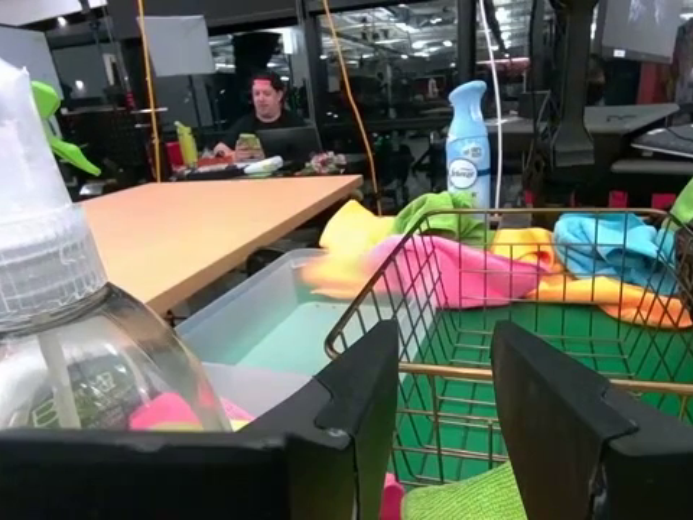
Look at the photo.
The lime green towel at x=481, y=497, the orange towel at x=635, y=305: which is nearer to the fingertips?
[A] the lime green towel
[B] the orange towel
[A] the lime green towel
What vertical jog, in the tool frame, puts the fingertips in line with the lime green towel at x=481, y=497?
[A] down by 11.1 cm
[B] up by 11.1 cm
[A] down by 11.1 cm
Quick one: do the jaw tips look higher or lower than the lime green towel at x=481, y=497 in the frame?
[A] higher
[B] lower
[A] higher
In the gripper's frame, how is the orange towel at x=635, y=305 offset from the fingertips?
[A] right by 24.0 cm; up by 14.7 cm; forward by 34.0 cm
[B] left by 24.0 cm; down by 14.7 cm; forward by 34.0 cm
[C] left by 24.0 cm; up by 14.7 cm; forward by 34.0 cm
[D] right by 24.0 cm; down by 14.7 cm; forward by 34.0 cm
[D] right by 24.0 cm; down by 14.7 cm; forward by 34.0 cm
